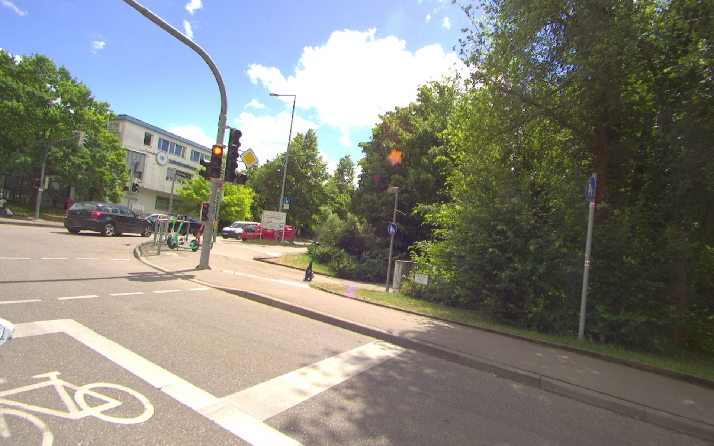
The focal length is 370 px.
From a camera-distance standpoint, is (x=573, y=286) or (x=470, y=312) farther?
(x=470, y=312)

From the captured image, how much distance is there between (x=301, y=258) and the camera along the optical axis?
62.3ft

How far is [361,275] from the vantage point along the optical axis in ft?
63.9

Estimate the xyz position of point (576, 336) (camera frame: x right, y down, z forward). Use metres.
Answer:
(4.55, 2.09, 7.66)

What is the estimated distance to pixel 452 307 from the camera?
1054 centimetres

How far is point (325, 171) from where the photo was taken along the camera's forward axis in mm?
26866

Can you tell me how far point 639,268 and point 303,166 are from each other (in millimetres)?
22674

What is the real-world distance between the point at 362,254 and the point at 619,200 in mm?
13897

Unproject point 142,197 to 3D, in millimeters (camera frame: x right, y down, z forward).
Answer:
(-24359, -3901, 41356)

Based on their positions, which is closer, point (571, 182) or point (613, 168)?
point (571, 182)

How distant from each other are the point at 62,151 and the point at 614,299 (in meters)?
34.4

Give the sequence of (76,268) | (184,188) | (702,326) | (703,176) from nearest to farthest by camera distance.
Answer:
(703,176)
(76,268)
(702,326)
(184,188)

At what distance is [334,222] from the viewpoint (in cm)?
2090

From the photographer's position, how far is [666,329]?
7941 mm

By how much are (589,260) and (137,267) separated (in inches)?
382

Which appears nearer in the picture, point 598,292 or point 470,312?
point 598,292

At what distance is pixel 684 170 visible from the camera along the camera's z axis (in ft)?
23.1

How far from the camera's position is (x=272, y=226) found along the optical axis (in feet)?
81.5

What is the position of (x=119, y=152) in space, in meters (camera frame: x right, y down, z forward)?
(-21.42, -6.95, 32.84)

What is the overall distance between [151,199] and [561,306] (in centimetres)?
4493

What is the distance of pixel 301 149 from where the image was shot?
26663 mm

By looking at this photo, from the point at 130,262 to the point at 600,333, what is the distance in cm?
1096

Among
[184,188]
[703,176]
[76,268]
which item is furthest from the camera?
[184,188]
